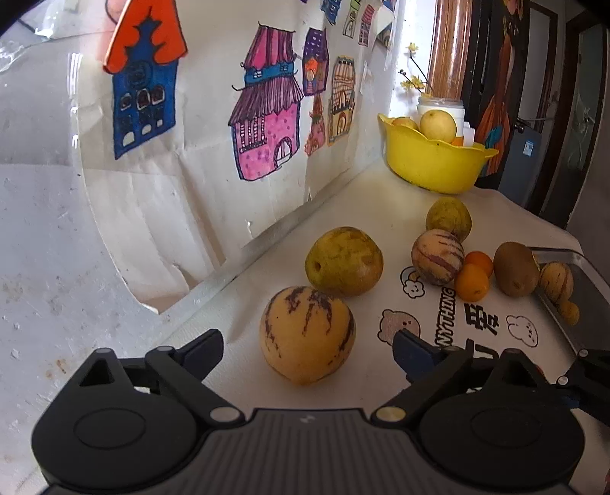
(1) How far is the striped melon near [437, 256] located from the surface at [252, 297]?
[a] 4 inches
[b] 2 inches
[c] 6 inches
Solution: c
(2) How far is the yellow bowl near [431, 162] located from the green fruit near [449, 218]?
[a] 4 inches
[b] 10 inches
[c] 6 inches
[d] 14 inches
Solution: c
(3) How far is the yellow purple-striped melon near [307, 335] located from the kiwi near [516, 269]?
[a] 9 inches
[b] 24 inches
[c] 5 inches
[d] 14 inches
Solution: a
(4) How far is the green-yellow fruit near [344, 261] located from the surface at [241, 345]?
[a] 2 inches
[b] 9 inches
[c] 5 inches
[d] 3 inches
Solution: d
(5) How far is the surface at [154, 315] located from the surface at [324, 283]?
[a] 3 inches
[b] 4 inches
[c] 2 inches
Solution: b
(6) How far is the surface at [344, 460] located from the surface at [131, 149]?
[a] 20 inches
[b] 5 inches
[c] 3 inches
[d] 10 inches
Solution: b
